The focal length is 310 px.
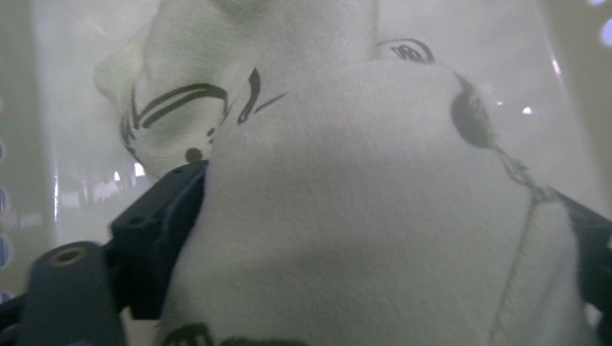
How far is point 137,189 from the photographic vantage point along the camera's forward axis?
0.11 metres

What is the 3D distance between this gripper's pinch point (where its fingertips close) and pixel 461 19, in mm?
82

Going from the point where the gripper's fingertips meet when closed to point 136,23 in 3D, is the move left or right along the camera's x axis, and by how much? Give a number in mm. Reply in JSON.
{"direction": "left", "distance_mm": 76}

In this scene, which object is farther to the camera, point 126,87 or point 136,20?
point 136,20

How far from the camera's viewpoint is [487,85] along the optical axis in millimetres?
121

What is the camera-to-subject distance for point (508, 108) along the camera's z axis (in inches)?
4.70

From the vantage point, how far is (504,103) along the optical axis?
0.392 ft

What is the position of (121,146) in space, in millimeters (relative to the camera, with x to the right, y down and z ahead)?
(-69, -10, 116)

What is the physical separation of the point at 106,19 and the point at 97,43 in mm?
11

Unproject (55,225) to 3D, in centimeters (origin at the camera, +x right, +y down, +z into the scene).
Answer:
(-9.0, 1.9, 11.2)

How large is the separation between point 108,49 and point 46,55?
0.02m

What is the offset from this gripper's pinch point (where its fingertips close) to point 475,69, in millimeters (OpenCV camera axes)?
(56, -42, 9)

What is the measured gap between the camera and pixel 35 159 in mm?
107

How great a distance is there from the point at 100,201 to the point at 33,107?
3.9 cm

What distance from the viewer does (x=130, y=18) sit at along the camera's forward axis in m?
0.12

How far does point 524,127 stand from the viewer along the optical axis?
118 millimetres

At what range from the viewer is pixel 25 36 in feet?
0.37

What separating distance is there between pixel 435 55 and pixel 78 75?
0.451 feet

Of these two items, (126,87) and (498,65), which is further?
(498,65)

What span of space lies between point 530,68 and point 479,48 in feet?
0.07

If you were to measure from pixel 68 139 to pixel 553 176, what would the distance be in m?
0.18

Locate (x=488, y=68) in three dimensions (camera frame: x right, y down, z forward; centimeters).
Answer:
(7.1, -4.1, 12.1)

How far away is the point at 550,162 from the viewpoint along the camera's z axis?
115 millimetres
